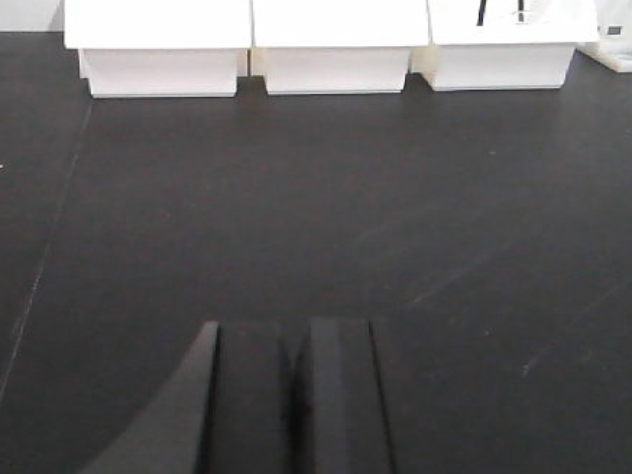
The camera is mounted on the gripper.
Where along the depth axis is the spot at (233, 283), counting from the camera?
Answer:
0.399m
How much distance separates the camera from the black benchtop at pixel (427, 237)?
Answer:
0.450m
Which one's nearer, the spot at (537, 74) or the spot at (531, 168)?
Answer:
the spot at (531, 168)
How far would I have to move to get from the black benchtop at pixel (427, 237) to the spot at (167, 389) in a straight line?
Answer:
0.365m
Kindly provide the distance between the spot at (537, 74) and the spot at (75, 461).
Answer:
0.538m
Please report the distance between the lens and the spot at (200, 354).
Answer:
0.105m
